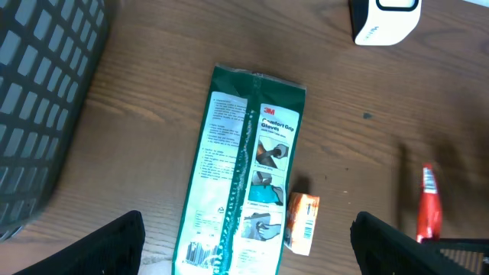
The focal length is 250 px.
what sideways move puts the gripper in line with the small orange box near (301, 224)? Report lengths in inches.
2.8 in to the right
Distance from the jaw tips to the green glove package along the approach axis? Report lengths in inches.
roughly 7.7 in
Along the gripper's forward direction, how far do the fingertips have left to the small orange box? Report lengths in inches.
roughly 6.5 in
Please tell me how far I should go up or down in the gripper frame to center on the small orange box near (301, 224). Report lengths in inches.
6.6 in down
